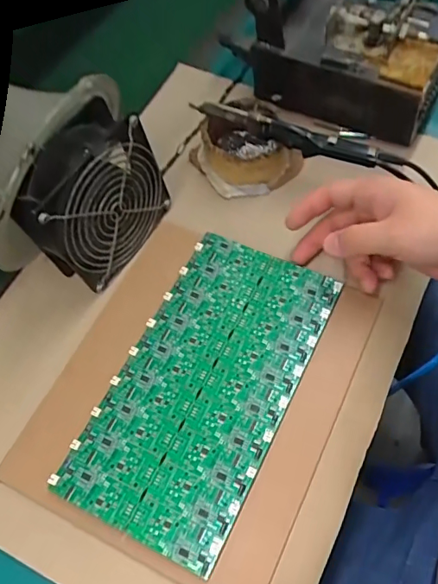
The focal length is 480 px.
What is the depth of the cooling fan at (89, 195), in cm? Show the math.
Edge pixels: (140, 121), (31, 241)
Physical size: about 13.6 cm
Size in the image = sqrt((140 - 31)^2 + (241 - 121)^2) = 162 px
Distance from the camera = focal length * physical size / size in the image = 480 * 13.6 / 162 = 40.3 cm
